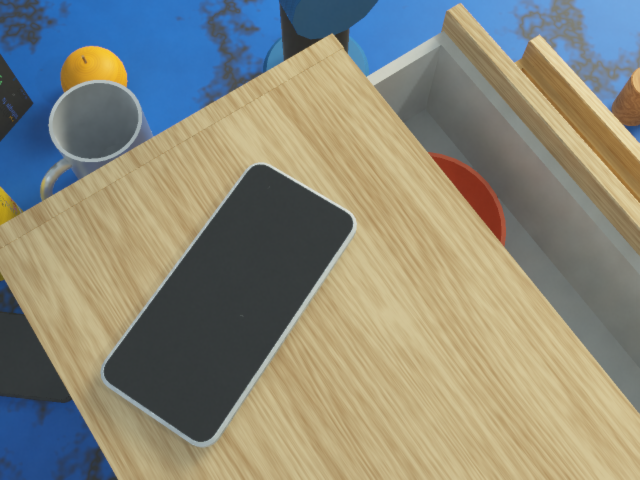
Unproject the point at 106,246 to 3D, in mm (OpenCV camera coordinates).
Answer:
(-120, 4, 443)

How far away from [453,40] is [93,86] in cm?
30.6

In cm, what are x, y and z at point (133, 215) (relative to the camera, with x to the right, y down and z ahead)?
(-10.6, -1.4, 45.0)

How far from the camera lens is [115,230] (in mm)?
446

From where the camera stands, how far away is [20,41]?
79.6 centimetres

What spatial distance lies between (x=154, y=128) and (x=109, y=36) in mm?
118

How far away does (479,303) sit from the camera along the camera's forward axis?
1.415 ft

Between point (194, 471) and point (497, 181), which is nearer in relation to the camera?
point (194, 471)

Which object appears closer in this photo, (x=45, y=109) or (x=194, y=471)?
(x=194, y=471)

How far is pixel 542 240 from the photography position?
1.840 feet

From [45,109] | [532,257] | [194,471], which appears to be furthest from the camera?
[45,109]

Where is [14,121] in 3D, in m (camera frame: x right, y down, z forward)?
(-0.294, -0.114, 0.759)

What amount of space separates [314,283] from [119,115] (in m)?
0.35

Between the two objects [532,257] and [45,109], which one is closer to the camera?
[532,257]

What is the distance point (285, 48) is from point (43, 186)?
0.24 meters

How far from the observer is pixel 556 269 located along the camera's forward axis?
0.56 m

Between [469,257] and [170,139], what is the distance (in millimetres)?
187

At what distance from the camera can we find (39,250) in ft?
1.45

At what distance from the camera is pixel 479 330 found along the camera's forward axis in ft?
1.40

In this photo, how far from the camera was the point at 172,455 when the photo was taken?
0.40 meters

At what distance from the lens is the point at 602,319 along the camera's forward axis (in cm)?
54.8

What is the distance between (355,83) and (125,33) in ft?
1.33

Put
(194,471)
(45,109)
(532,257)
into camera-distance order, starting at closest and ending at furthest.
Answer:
(194,471)
(532,257)
(45,109)
